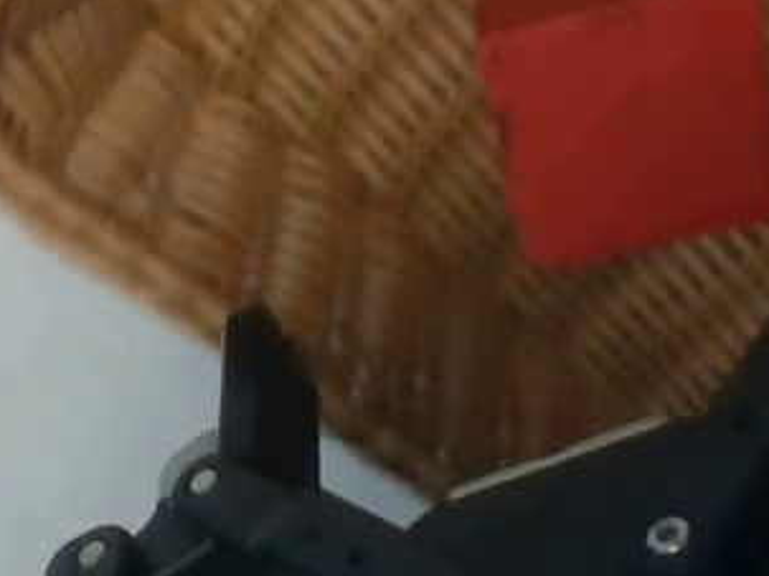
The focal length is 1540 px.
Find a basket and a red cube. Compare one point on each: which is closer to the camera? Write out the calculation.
Basket: at (194, 16), depth ≈ 32.7 cm
Red cube: at (623, 24), depth ≈ 26.4 cm
Depths: 26.4 < 32.7
Closer to the camera: red cube
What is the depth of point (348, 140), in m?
0.343
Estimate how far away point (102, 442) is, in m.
0.414
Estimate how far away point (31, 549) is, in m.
0.438
